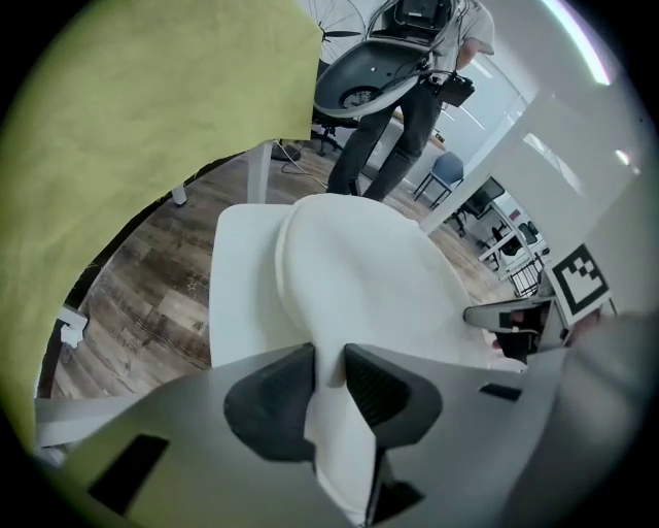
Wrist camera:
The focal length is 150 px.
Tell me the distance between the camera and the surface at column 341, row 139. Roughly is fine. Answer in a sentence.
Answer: The surface at column 341, row 139 sits about 2.0 meters away.
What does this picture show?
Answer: A gripper holds a white cloth-like item over a white seat beside a table with a yellow-green cover, while a person stands in the office-like room behind.
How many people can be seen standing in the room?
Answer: One person
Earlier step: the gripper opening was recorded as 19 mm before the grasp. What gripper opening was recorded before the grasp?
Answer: 19 mm
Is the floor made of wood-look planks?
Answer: Yes, the floor has a wood-plank look.
